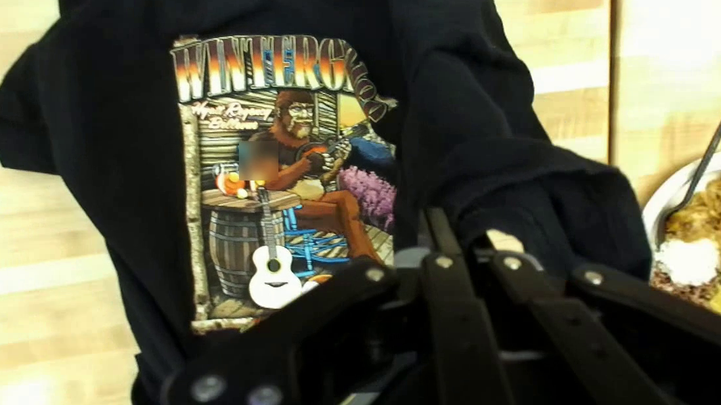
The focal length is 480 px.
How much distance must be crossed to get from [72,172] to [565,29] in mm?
490

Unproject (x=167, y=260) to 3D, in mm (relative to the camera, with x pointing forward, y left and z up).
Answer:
(465, 185, -55)

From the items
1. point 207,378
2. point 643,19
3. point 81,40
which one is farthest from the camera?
point 643,19

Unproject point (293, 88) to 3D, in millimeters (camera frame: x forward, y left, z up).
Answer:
(455, 64, 108)

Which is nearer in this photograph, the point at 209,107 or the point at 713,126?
the point at 209,107

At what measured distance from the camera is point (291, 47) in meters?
0.446

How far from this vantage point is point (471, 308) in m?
0.102

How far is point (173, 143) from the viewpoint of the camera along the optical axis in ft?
1.480

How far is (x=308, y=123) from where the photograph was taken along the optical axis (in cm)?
46.3

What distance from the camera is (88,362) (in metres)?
0.509

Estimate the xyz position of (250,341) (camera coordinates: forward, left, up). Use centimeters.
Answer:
(9.8, 2.2, -2.8)

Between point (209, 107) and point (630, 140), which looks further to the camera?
point (630, 140)

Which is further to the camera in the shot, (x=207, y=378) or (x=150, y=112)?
(x=150, y=112)

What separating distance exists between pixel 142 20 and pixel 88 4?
0.142 ft

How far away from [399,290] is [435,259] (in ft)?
0.045

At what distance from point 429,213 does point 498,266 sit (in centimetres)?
3.8

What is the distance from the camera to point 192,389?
8.6cm

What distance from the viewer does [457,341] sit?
3.62 inches

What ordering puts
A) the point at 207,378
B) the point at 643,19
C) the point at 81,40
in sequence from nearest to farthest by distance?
the point at 207,378
the point at 81,40
the point at 643,19

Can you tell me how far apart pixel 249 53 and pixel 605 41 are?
0.365 m

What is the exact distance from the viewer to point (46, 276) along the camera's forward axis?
18.85 inches

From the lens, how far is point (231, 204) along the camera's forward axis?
47.3 centimetres

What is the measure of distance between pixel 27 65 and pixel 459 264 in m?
0.453
